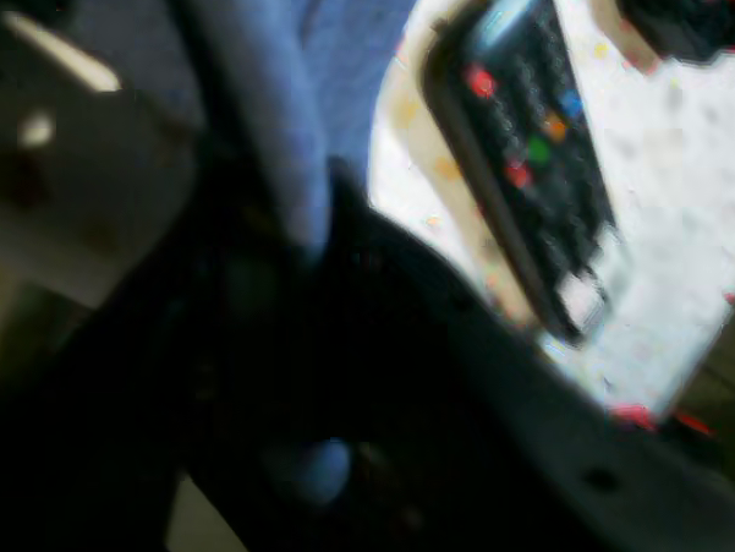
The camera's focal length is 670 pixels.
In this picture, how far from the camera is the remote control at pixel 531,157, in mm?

225 millimetres

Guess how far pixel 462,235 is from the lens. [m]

0.244 metres

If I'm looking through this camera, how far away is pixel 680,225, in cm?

38.6 centimetres

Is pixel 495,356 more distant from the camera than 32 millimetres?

yes

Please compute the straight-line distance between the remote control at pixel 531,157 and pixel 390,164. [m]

0.052 metres

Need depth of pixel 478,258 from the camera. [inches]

10.1 inches

